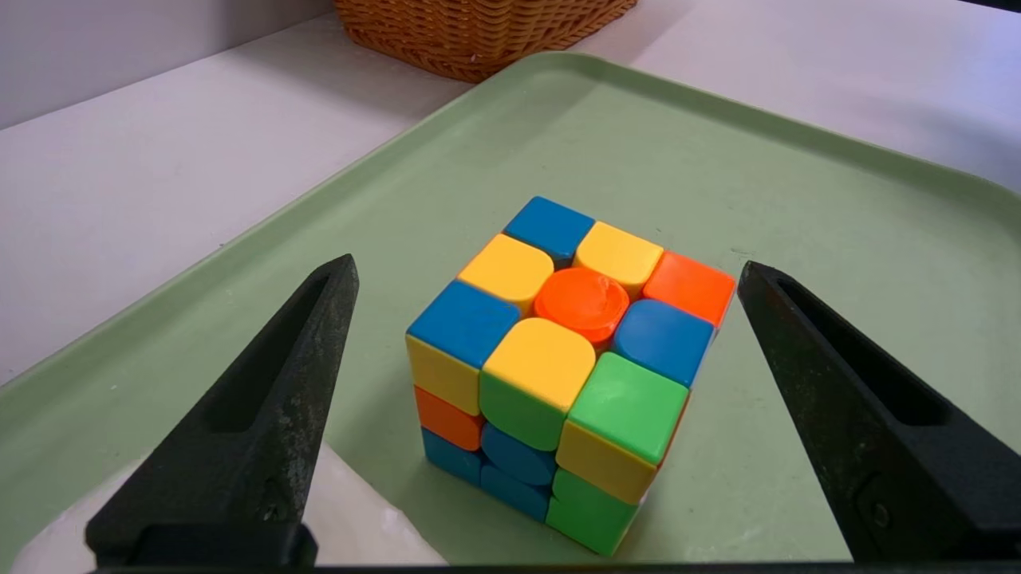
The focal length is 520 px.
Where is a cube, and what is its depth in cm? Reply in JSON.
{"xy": [561, 371], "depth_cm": 9.8}
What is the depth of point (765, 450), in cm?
15.1
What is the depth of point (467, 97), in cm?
26.4
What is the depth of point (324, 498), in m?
0.107
